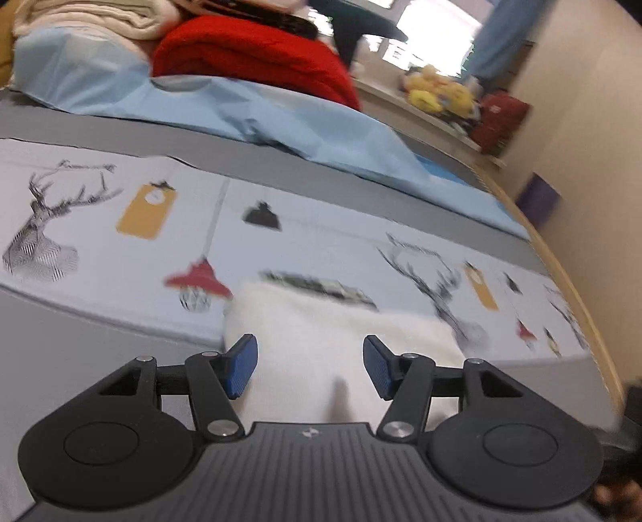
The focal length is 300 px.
The segment joining the light blue cloth at 241,109 and the grey cover at 80,345 has a length of 0.582 meters.
Out of the grey cover at 80,345 and the light blue cloth at 241,109, closest to the camera is the grey cover.
In this image, the depth of the red blanket at 257,60 is roughly 0.567 meters.
Measured from the camera, the closer of point 543,166 and point 277,190 is point 277,190.
Of the two, point 503,317 and point 498,271, the one nearest the camera is point 503,317.
Measured from the camera, point 116,75 is 0.486 meters away.
